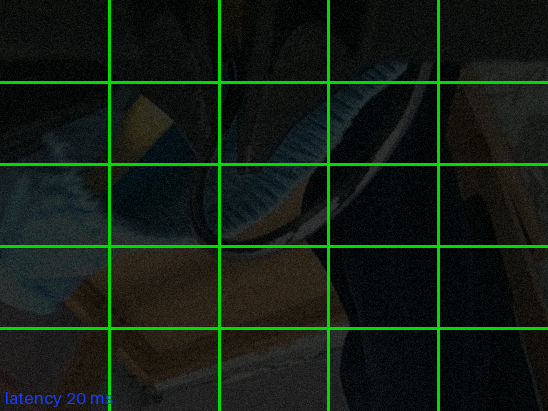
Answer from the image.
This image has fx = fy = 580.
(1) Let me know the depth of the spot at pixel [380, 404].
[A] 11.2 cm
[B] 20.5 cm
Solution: B
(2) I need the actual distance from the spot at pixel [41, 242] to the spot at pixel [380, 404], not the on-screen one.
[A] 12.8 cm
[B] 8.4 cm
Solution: A
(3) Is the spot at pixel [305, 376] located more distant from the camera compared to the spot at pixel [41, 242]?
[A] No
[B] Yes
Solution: B
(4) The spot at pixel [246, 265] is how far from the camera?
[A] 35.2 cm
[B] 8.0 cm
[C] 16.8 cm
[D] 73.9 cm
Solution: D
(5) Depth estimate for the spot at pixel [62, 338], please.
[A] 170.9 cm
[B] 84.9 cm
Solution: B
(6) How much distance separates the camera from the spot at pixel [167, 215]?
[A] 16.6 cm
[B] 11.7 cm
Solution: A
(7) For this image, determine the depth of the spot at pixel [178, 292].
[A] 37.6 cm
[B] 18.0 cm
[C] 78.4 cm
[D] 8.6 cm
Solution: C
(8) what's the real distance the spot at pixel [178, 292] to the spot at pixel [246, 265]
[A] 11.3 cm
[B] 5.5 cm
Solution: A
